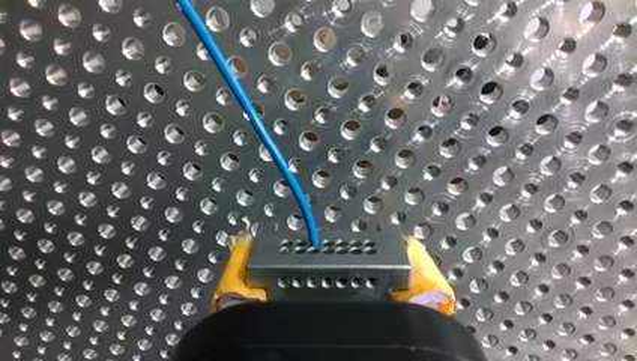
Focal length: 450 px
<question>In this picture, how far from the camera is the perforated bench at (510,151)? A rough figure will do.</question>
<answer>0.20 m</answer>
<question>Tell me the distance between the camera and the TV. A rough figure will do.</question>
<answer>No TV in this image</answer>
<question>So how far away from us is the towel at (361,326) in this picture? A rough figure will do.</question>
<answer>Not found</answer>
